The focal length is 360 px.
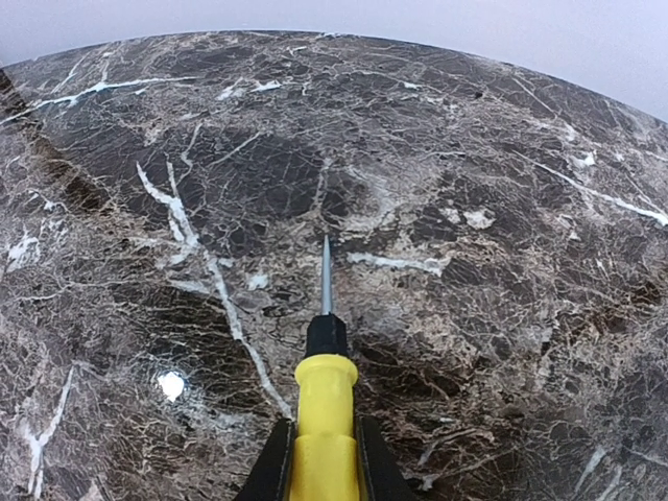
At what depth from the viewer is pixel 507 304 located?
0.14m

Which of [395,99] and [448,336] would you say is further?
[395,99]

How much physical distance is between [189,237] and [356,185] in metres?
0.09

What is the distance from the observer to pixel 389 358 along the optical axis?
0.13 meters

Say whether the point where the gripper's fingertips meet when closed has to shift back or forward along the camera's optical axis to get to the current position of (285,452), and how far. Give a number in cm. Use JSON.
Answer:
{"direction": "back", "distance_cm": 2.0}

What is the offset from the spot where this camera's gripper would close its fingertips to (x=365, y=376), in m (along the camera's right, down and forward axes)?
(0.016, -0.004, 0.038)

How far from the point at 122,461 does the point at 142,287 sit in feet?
0.26

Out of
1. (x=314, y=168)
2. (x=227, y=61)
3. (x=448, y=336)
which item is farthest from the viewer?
(x=227, y=61)

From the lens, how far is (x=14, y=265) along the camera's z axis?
16.1 cm

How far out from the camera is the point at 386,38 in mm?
276

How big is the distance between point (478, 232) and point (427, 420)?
0.296ft

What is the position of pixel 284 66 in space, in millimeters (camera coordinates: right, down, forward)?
(-29, -134, 234)

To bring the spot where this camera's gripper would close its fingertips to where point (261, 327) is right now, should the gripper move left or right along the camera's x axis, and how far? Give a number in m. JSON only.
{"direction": "left", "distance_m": 0.026}

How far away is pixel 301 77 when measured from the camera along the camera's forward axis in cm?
22.5

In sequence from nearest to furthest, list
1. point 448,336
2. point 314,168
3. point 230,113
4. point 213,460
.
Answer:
point 213,460
point 448,336
point 314,168
point 230,113

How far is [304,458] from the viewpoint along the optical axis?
0.07 meters

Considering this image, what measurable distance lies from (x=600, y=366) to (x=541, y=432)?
45 mm

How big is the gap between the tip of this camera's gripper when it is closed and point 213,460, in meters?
0.06

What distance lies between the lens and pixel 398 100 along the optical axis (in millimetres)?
210

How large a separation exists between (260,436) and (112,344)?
3.11 inches

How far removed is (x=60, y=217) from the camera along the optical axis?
0.18 m

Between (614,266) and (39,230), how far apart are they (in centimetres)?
33.3

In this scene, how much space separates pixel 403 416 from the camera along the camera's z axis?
0.12 m

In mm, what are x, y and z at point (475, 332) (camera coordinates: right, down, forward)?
(63, 34, 138)

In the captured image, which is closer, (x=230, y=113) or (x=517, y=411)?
(x=517, y=411)

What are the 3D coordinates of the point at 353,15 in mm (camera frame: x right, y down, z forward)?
(26, -207, 267)
